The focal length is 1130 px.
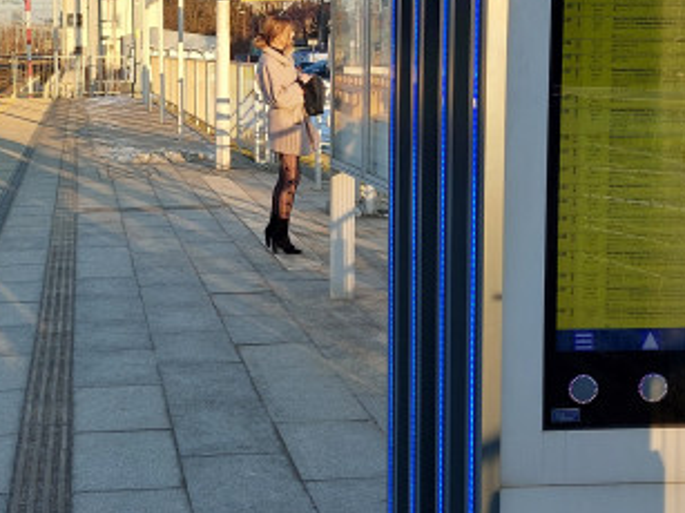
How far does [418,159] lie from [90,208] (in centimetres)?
1028

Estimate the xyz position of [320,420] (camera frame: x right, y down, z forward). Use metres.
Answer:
(-0.12, 0.77, 5.50)

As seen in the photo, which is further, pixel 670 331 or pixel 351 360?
pixel 351 360

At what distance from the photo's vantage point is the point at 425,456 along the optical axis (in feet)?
10.6

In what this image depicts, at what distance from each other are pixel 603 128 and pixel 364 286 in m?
5.80

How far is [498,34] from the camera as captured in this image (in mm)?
2640

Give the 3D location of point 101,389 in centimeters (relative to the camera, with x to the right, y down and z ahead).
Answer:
(-126, 70, 588)

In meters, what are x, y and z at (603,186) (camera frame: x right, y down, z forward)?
(0.63, -0.18, 2.88)

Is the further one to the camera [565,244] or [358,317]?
[358,317]

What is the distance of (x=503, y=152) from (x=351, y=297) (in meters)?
5.46

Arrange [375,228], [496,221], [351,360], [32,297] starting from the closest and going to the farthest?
1. [496,221]
2. [351,360]
3. [32,297]
4. [375,228]

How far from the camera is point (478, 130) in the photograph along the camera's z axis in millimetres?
2689

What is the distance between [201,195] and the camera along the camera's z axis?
14123 mm

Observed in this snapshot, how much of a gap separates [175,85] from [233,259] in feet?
62.0

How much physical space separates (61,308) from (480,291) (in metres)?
5.49

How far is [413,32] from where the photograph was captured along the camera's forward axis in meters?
3.13

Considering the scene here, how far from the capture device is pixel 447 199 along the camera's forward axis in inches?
113

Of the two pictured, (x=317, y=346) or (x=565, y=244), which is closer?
(x=565, y=244)

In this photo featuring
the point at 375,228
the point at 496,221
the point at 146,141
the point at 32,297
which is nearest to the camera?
the point at 496,221

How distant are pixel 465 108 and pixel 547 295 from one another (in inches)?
19.6

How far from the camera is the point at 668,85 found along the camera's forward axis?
2.88 m

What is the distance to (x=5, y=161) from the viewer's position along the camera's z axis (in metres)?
18.1

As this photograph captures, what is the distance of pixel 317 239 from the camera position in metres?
10.8
